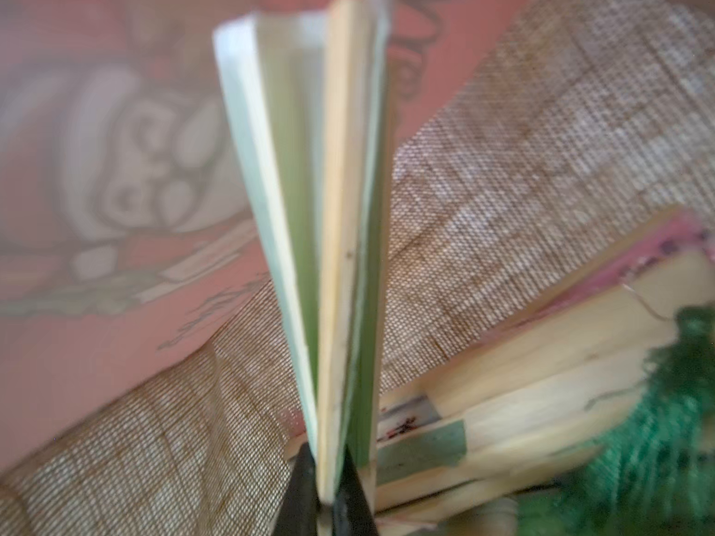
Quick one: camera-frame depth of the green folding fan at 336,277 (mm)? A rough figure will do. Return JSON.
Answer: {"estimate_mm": 69}
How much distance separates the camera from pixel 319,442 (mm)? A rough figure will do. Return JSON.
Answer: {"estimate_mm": 72}
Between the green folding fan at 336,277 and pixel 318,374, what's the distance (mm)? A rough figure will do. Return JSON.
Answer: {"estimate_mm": 22}
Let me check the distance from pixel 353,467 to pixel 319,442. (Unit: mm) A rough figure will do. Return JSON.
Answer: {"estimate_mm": 14}
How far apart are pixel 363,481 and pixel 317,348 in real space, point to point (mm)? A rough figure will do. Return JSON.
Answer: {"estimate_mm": 46}
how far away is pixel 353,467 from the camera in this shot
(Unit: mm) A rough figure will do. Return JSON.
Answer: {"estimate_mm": 79}
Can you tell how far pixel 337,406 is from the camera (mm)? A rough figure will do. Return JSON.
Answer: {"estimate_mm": 72}
